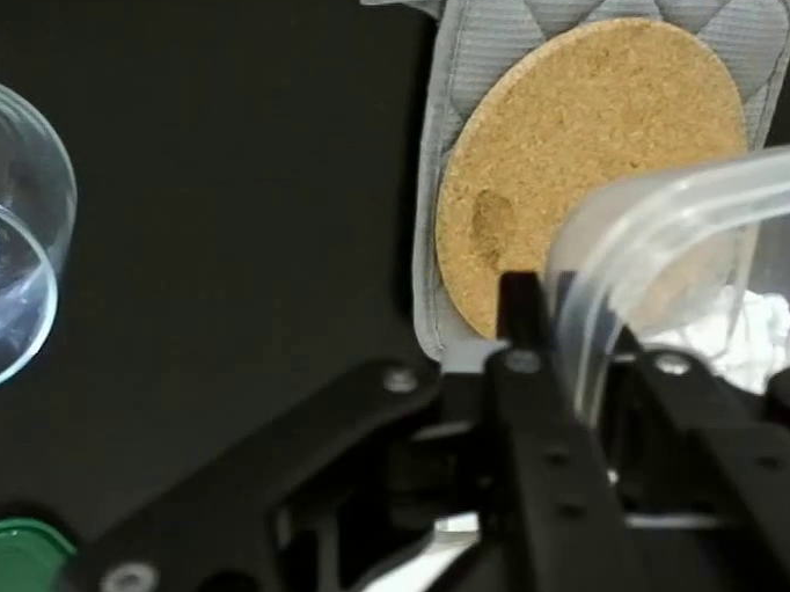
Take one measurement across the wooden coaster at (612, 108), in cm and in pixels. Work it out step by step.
Actual span: about 16.6 cm
Edge pixels: (437, 248), (709, 49)
Apparent span = sqrt((709 - 437)^2 + (248 - 49)^2) = 337 px
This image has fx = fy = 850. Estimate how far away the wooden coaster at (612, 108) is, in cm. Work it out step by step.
Depth = focal length * actual span / apparent span = 850 * 16.6 / 337 = 41.9 cm
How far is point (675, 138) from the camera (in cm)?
43.1
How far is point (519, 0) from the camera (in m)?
0.38
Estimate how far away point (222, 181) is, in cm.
37.0
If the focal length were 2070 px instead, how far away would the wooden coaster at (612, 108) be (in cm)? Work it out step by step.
Depth = focal length * actual span / apparent span = 2070 * 16.6 / 337 = 102.0 cm
